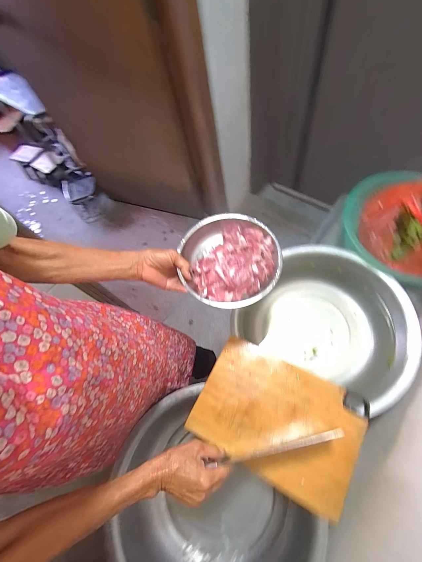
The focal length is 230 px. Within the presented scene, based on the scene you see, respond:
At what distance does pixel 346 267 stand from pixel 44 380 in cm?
66.9

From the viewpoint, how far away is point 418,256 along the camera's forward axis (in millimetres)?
540

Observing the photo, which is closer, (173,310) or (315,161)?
(173,310)

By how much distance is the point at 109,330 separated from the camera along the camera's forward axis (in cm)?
34.6

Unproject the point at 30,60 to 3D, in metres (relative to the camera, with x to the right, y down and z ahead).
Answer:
(-0.686, -0.833, 1.041)

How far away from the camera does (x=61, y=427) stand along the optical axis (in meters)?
0.207

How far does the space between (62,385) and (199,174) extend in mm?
1463

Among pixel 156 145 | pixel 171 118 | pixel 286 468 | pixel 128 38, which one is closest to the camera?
pixel 286 468

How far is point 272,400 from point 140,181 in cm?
157.2

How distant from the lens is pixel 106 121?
1.285m

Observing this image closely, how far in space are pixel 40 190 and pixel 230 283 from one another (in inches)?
81.11

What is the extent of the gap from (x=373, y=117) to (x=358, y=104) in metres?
0.138

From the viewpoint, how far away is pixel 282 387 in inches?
18.93

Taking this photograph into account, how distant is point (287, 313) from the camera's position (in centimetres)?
67.3

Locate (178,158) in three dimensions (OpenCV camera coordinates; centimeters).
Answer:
(-17.5, -67.5, 142.1)

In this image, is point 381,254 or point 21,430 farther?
point 381,254

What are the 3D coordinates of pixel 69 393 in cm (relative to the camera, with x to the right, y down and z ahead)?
(-13.6, 11.2, 22.6)

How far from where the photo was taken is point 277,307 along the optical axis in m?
0.687

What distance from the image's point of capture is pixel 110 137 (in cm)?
137.3

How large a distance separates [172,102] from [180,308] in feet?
3.121

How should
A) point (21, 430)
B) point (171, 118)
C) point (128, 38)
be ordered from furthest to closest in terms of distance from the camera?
point (171, 118) → point (128, 38) → point (21, 430)

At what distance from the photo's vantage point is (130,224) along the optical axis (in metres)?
1.688

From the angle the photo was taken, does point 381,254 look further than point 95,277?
Yes
